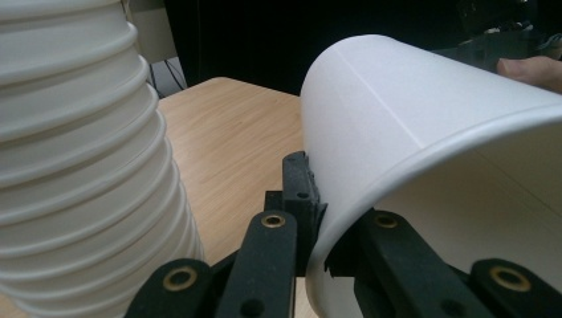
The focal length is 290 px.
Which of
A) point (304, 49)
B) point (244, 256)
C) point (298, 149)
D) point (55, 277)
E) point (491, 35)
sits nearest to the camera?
point (244, 256)

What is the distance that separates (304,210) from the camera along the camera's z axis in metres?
0.08

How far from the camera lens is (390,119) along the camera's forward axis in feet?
0.24

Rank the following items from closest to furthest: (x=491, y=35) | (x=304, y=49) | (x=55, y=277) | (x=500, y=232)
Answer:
(x=55, y=277), (x=500, y=232), (x=491, y=35), (x=304, y=49)

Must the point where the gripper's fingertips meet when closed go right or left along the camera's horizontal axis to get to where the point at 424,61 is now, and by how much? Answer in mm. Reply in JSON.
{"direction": "right", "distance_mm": 35}

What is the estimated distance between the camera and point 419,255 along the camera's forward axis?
0.06 m

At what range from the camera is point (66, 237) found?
0.10m

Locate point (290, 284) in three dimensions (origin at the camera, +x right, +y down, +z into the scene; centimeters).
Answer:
(0.2, 2.4, 5.4)

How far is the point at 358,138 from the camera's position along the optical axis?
0.261 feet

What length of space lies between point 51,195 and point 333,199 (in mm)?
89

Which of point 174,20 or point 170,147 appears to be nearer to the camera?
point 170,147

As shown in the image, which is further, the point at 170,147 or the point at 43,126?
the point at 170,147

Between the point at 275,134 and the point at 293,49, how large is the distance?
979mm

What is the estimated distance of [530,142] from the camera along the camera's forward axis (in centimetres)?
10.2

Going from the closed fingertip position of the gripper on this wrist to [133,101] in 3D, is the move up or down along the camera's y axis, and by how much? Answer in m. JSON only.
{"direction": "up", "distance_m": 0.028}

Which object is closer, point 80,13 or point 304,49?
point 80,13

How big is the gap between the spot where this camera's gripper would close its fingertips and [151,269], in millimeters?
84

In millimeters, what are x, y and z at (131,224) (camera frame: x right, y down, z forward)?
(-60, 27, 115)

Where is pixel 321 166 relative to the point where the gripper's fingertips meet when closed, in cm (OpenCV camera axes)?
(0.3, -0.4, -2.0)

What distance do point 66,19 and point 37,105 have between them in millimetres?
25

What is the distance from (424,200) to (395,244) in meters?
0.11

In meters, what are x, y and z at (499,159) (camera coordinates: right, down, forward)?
(0.097, 0.001, 0.126)

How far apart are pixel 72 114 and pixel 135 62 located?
34 millimetres

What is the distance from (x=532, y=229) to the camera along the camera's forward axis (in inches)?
4.41

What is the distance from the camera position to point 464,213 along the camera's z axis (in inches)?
5.68

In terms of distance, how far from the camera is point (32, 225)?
3.67 inches
